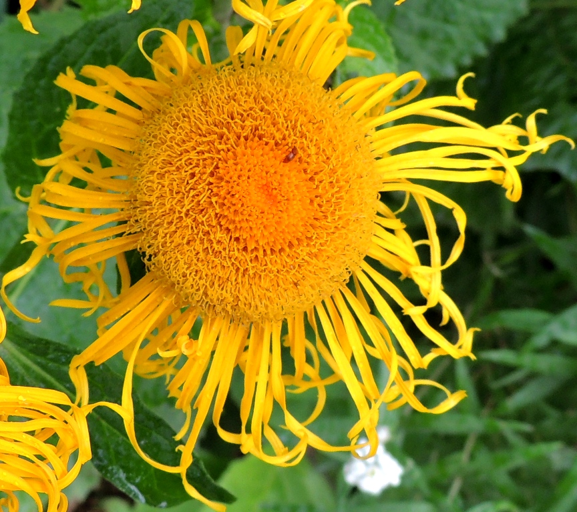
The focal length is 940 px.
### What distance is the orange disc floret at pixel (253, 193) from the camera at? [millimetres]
About 149 mm.

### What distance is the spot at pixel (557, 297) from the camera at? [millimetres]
About 262 mm.

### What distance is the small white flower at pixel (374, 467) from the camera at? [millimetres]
About 216 mm.

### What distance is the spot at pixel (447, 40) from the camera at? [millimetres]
About 223 mm.

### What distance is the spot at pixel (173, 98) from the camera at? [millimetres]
About 154 mm.

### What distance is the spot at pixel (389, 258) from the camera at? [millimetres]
About 166 mm.

